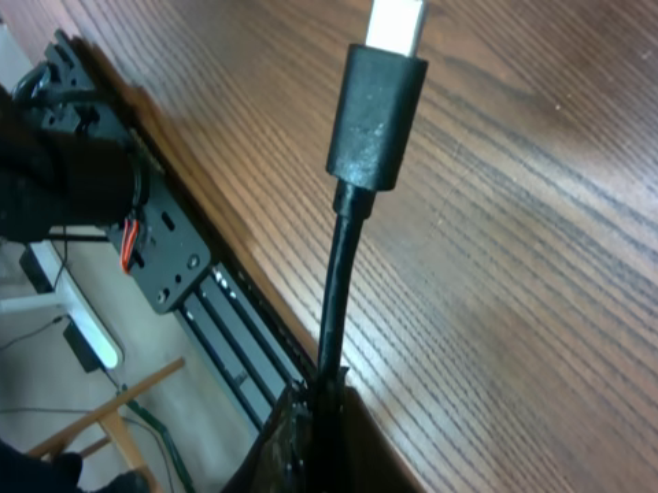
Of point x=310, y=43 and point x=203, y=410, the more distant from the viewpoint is point x=203, y=410.
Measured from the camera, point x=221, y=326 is 12.1 inches away.
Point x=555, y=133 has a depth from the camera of 8.9 inches.
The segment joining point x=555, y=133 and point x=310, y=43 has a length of 6.3 inches.
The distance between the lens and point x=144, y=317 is 60.8 inches.
